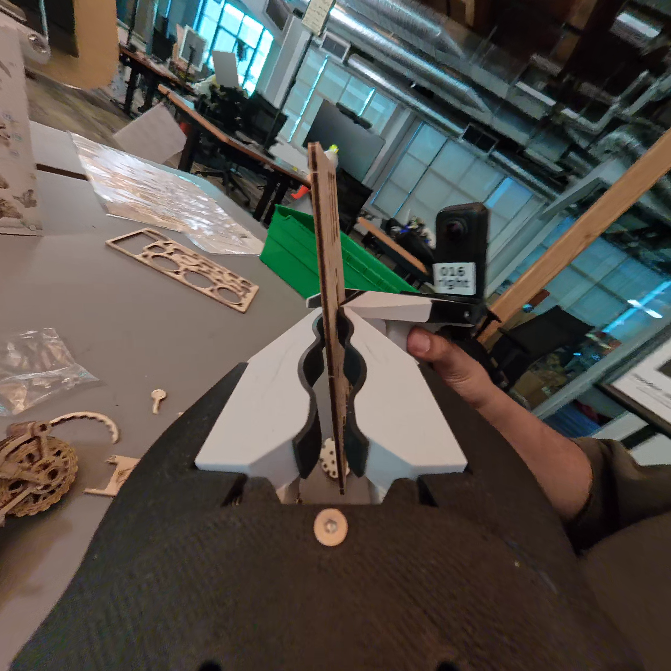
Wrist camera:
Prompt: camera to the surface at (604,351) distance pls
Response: approx. 4.05m

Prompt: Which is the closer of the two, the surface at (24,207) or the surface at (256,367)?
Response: the surface at (256,367)

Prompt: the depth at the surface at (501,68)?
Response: approx. 3.50m

